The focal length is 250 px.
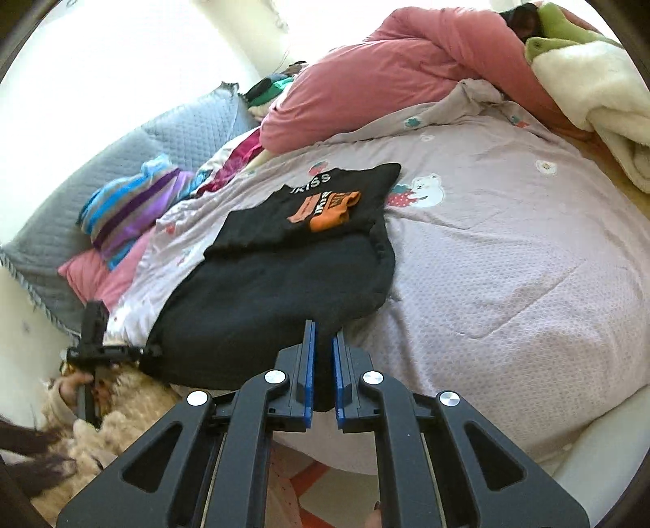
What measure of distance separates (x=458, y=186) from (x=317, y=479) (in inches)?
23.97

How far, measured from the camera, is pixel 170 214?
819mm

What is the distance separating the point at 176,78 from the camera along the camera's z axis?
137.6 centimetres

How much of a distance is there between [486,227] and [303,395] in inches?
10.08

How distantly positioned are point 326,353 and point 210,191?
1055 millimetres

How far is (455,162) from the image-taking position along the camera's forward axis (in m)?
0.340

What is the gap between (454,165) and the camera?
0.336 meters

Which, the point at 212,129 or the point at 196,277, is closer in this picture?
the point at 196,277

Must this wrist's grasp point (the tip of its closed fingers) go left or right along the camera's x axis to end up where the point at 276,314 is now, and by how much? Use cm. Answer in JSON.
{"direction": "left", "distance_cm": 5.1}

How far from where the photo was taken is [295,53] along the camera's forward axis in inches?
80.21

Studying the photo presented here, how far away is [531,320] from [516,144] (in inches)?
13.08

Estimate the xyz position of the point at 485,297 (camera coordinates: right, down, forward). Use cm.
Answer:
(13.7, 2.6, 17.7)

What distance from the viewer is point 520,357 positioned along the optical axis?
13.3 cm

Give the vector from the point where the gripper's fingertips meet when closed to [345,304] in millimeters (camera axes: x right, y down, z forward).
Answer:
(19, -3, 94)

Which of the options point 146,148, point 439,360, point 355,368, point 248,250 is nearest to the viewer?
point 355,368

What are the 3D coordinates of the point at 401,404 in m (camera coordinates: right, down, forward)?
(0.024, 0.041, 0.064)

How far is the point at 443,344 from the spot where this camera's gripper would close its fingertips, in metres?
0.108

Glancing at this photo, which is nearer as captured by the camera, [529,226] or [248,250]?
[529,226]

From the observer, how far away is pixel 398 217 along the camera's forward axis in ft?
1.035

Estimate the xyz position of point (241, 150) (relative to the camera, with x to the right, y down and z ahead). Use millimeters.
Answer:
(-405, -581, 1102)

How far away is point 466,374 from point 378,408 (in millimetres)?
130

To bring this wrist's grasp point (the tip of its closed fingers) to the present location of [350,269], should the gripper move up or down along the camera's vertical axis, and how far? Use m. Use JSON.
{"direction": "up", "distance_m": 0.033}

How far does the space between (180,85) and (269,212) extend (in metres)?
2.002

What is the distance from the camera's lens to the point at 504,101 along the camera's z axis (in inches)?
13.36

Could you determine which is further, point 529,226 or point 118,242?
point 118,242

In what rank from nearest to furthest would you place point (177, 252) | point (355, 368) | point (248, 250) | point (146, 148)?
point (355, 368), point (248, 250), point (177, 252), point (146, 148)

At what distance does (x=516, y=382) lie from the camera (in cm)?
12.6
